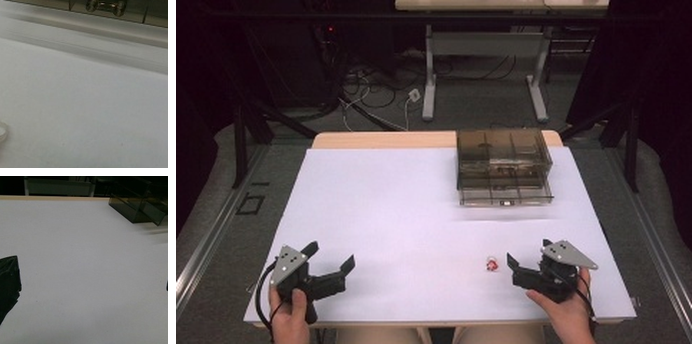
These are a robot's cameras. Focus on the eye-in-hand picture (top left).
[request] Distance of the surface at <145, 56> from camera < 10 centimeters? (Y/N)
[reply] N
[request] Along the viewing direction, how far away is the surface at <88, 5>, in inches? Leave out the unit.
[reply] 8.4
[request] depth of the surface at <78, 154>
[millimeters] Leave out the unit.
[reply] 165
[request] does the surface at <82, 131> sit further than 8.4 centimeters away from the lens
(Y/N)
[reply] Y
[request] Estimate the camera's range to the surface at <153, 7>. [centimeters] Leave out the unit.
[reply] 21.0
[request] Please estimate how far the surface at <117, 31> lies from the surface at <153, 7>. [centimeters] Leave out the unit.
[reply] 6.4
